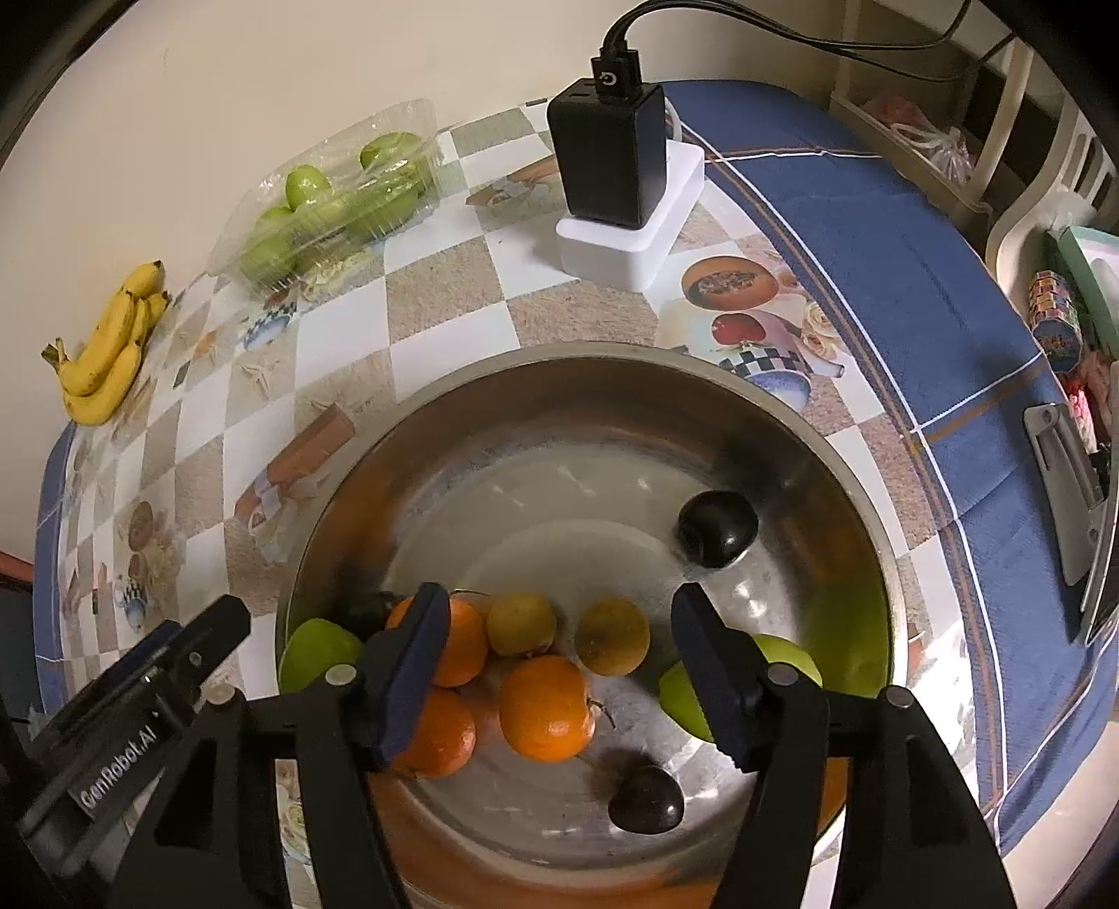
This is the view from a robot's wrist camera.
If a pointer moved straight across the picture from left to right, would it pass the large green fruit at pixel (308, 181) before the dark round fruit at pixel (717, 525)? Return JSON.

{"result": "yes"}

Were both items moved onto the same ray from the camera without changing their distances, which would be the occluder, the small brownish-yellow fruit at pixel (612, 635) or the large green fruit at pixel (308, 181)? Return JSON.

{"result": "the small brownish-yellow fruit"}

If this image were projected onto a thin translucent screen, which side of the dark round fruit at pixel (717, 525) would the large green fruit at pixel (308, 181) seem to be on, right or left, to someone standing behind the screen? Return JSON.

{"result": "right"}

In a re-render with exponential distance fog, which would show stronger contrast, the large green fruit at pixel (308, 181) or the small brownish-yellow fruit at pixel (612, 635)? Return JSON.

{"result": "the small brownish-yellow fruit"}

